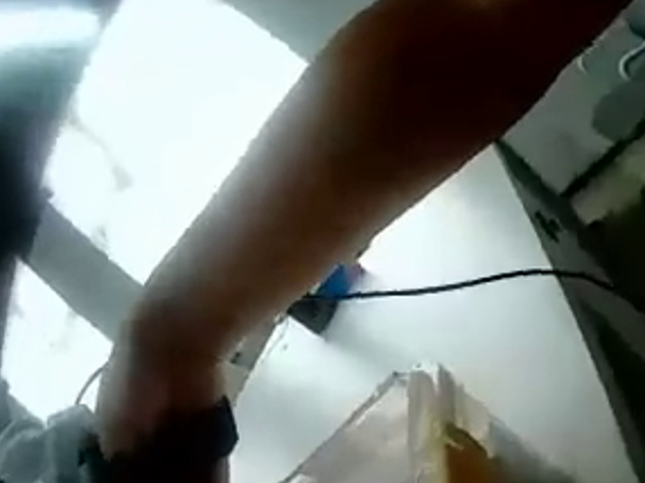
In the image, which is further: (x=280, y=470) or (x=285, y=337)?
(x=285, y=337)

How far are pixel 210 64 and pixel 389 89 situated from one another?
98.42 inches

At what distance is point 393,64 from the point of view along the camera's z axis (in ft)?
0.603

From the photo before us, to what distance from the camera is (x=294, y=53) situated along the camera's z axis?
230.4 cm

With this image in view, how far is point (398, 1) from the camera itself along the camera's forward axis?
19.0cm

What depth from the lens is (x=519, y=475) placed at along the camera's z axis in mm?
208

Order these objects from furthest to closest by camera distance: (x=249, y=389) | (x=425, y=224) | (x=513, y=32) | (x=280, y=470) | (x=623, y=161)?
1. (x=623, y=161)
2. (x=249, y=389)
3. (x=425, y=224)
4. (x=280, y=470)
5. (x=513, y=32)

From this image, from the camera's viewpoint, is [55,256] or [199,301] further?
[55,256]

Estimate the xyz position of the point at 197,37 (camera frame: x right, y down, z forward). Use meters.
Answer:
(-0.735, -1.104, 2.383)

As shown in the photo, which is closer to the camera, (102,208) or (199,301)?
(199,301)

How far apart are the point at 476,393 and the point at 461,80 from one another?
21.4 centimetres

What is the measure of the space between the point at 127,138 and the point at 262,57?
0.967 m

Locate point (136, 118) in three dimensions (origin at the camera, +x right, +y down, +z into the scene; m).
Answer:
(-1.134, -0.744, 2.637)

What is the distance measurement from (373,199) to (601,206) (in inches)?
79.31

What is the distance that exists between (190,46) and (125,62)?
45.3 cm

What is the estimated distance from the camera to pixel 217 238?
0.721 ft

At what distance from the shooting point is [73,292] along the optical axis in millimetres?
3230

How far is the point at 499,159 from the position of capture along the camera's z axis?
729 millimetres

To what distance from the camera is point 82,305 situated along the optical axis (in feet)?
10.682

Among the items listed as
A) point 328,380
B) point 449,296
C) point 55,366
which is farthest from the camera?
point 55,366

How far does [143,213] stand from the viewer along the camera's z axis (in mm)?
2853

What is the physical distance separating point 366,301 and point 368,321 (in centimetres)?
10.6

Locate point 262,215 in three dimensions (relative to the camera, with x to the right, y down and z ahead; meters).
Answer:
(-0.027, -0.012, 0.211)
